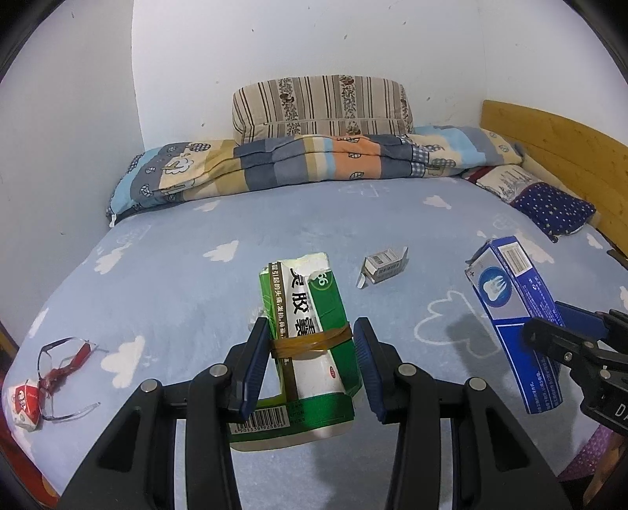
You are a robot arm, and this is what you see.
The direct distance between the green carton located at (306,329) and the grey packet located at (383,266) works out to 25.7 centimetres.
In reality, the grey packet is 4.3 centimetres wide.
